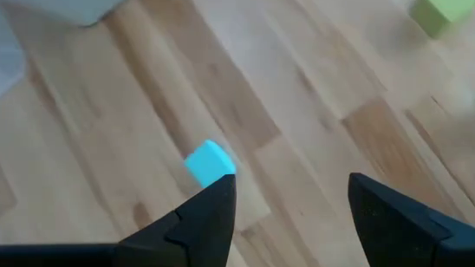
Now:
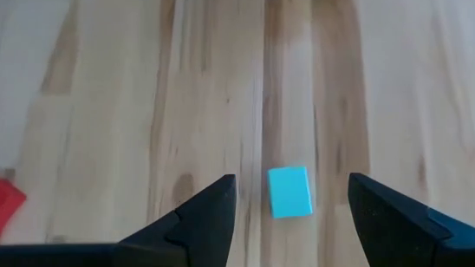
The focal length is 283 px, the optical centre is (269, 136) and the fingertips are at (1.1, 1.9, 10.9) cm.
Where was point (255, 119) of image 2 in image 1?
[157, 127]
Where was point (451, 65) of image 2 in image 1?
out of view
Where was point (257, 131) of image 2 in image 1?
[163, 135]
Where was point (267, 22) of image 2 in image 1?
[118, 44]
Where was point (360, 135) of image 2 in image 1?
[240, 85]
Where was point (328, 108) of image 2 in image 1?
[204, 81]
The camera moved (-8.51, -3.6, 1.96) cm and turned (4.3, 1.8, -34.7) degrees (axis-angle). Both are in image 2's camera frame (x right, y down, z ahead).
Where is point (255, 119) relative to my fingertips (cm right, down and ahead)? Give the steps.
Same point in image 1: (157, 127)
Lens distortion: small
With the camera's turn undone = (157, 127) rotated by (-4.3, -1.8, 34.7) degrees = (167, 82)
Parallax in x = 167 − 255 = -88 px
Pixels from centre = 167 − 269 = -102 px
Depth = (focal length × move right − pixels from centre × move ahead) / parallax = (283 × (-8.51) − (-102) × 1.96) / (-88) = (-2408.33 − (-199.92)) / (-88) = -2208.41 / (-88) = 25.1 cm
Right of the camera = (x − centre x) × depth / focal length = (255 − 269) × 25.1 / 283 = -1.2 cm
Down from the camera = (y − centre y) × depth / focal length = (119 − 136) × 25.1 / 283 = -1.5 cm
Offset = (right, down, depth) − fingertips = (-1.2, -1.5, 25.1) − (1.1, 1.9, 10.9) = (-2.3, -3.4, 14.2) cm
Would the fingertips close on that exact spot? no
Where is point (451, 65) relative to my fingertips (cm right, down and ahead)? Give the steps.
Same point in image 1: out of view, so can't triangulate
Estimated depth ≈ 24.5 cm
Right of the camera ≈ 16.0 cm
Down from the camera ≈ -6.2 cm
Offset = (right, down, depth) − fingertips = (16.0, -6.2, 24.5) − (1.1, 1.9, 10.9) = (14.9, -8.1, 13.6) cm
Would the fingertips close on that exact spot? no
